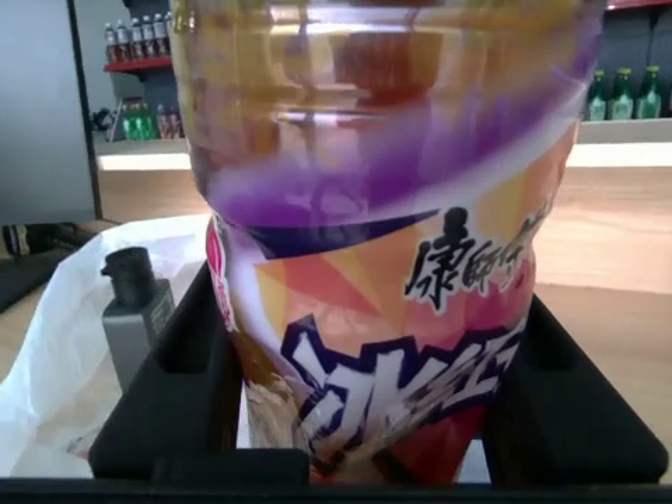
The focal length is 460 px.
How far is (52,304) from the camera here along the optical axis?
37.5 cm

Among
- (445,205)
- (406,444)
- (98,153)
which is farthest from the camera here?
(98,153)

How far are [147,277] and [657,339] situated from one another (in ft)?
1.50

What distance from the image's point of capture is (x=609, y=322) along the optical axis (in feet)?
1.52

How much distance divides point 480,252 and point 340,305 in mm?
21

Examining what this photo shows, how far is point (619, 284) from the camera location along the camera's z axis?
0.51 m

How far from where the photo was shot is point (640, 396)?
367mm

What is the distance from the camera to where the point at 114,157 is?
0.56 meters

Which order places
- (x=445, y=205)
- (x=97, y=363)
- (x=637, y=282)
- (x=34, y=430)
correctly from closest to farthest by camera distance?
(x=445, y=205), (x=34, y=430), (x=97, y=363), (x=637, y=282)

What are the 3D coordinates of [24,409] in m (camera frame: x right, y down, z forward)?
(-0.221, 0.112, 0.314)

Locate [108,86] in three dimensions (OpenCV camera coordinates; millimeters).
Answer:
(-1171, -854, 2304)

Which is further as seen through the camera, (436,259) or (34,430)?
(34,430)

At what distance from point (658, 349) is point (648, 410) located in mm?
94

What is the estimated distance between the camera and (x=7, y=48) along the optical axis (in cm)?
54.7

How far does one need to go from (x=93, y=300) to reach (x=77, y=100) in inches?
11.74

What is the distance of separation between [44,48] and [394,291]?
65.4 cm

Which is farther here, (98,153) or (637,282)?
(98,153)

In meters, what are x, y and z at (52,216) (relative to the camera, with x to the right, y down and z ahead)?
(-0.377, -0.047, 0.592)

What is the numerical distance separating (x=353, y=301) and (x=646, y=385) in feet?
1.35

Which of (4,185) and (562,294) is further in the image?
(4,185)

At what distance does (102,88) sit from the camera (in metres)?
2.32

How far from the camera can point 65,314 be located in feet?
1.25

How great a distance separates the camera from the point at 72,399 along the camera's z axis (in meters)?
0.37
